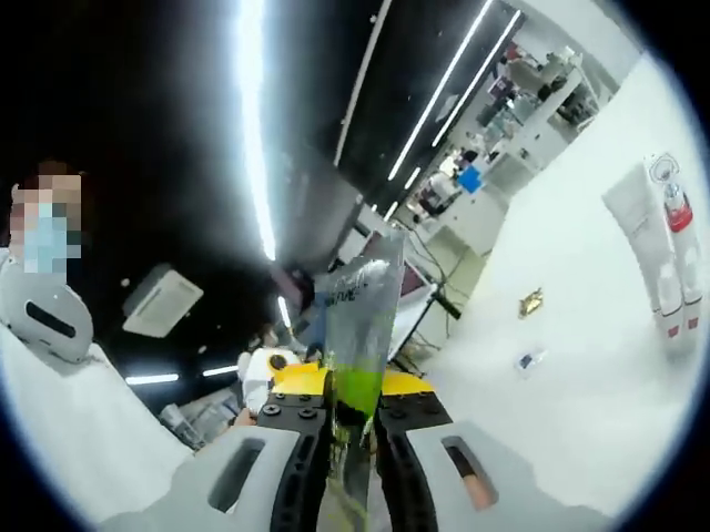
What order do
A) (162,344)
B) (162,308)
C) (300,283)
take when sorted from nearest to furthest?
(300,283)
(162,308)
(162,344)

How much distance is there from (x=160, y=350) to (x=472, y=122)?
770.1 centimetres

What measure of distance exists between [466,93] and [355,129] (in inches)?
129.50

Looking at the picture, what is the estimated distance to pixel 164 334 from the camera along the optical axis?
2.219m

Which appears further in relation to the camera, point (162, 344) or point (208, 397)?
point (208, 397)

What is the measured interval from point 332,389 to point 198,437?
217.29 inches

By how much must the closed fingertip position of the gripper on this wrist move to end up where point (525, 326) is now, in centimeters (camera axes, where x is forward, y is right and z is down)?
(22.7, 32.6, 6.0)

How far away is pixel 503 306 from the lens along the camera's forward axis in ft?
1.575

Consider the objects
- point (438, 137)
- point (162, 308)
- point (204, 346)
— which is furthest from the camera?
point (438, 137)

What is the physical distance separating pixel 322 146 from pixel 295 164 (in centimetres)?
267.4

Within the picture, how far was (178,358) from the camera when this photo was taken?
3.266m

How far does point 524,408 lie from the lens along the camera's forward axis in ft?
0.718

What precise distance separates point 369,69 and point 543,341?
3.466 m

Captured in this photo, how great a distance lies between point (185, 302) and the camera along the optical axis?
2.261 meters

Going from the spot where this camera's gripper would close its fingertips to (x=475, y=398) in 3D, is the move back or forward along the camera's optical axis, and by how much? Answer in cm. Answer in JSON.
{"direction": "forward", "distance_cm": 20.7}

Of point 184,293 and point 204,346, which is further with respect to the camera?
point 204,346

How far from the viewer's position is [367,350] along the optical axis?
3.36 inches

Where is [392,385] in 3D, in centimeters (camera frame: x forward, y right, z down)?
(9.0, 1.7, 5.1)

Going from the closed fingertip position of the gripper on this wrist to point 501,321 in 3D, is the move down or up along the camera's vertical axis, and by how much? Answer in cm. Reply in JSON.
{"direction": "down", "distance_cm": 6.9}

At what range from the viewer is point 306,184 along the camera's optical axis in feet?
2.161

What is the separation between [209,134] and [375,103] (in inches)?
102.99

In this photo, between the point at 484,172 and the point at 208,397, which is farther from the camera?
the point at 208,397

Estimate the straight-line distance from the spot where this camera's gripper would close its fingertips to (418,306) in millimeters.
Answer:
573

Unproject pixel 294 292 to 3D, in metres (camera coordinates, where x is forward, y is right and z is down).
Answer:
(1.529, -0.378, 0.168)

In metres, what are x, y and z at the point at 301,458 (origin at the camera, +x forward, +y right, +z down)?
(0.050, -0.015, 0.056)

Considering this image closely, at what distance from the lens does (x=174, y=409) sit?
302.3cm

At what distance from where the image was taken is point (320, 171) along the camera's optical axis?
583mm
